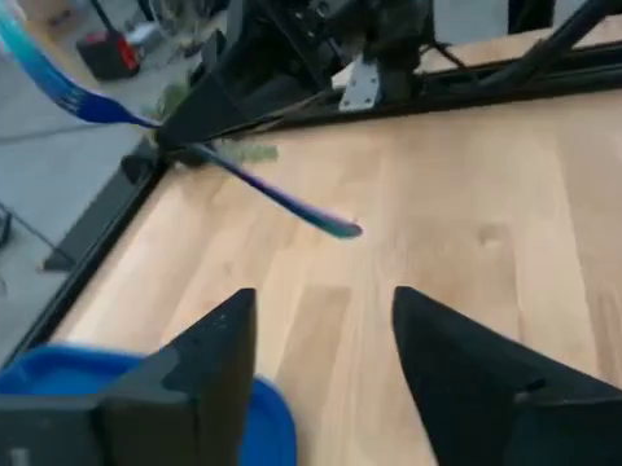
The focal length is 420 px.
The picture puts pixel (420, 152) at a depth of 510 mm.
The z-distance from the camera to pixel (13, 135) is 3711 mm.
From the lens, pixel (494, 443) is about 65 mm away.
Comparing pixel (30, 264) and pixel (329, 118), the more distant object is pixel (30, 264).
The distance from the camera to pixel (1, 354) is 1760 mm.
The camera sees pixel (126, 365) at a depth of 388 mm.
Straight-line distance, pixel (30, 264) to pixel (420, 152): 2364 mm.
